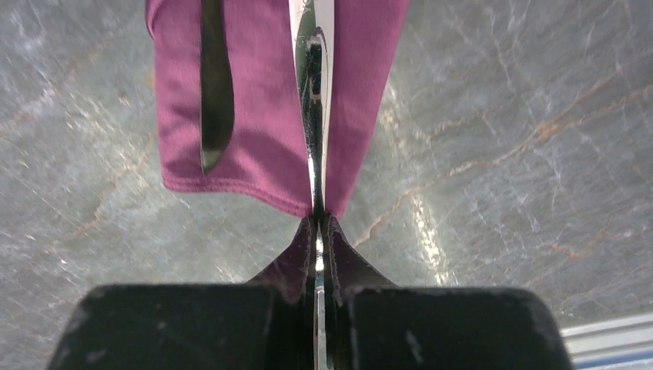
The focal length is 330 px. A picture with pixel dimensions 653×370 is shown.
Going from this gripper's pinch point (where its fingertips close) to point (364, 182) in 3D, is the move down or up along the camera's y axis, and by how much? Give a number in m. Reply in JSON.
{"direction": "up", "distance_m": 0.019}

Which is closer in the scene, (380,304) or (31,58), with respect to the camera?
(380,304)

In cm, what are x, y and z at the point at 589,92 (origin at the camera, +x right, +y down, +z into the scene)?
(11.9, -4.2, 14.9)

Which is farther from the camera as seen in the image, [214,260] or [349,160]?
[214,260]

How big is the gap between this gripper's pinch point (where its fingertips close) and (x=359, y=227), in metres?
0.05

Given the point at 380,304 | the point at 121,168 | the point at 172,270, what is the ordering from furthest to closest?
the point at 172,270
the point at 121,168
the point at 380,304

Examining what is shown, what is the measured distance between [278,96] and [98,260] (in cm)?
16.9

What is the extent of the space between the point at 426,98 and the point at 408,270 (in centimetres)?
11.6

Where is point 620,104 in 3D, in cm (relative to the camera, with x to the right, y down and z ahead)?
(13.6, -3.8, 15.2)

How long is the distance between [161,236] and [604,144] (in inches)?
9.67

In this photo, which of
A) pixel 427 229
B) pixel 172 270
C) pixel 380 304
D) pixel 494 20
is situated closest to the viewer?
pixel 380 304

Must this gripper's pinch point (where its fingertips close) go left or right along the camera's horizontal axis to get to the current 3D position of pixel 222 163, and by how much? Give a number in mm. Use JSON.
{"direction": "left", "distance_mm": 45}

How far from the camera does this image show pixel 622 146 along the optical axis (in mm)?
164

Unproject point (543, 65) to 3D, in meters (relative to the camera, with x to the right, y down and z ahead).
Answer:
(0.094, -0.052, 0.142)

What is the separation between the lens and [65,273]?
0.724 ft

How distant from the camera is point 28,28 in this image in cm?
13.4

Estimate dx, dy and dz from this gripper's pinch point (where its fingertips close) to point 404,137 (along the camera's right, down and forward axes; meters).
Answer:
(0.040, -0.040, 0.012)

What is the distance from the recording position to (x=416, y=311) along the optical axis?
33 millimetres

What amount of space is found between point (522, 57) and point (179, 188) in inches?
6.33

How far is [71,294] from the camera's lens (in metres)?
0.23

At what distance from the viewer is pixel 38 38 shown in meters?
0.14

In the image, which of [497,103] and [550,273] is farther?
[550,273]

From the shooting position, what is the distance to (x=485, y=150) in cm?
16.6

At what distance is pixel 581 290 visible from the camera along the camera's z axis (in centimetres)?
22.9

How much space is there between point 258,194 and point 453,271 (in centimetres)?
14.1

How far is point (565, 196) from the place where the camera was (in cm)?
18.3

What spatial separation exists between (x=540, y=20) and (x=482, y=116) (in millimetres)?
43
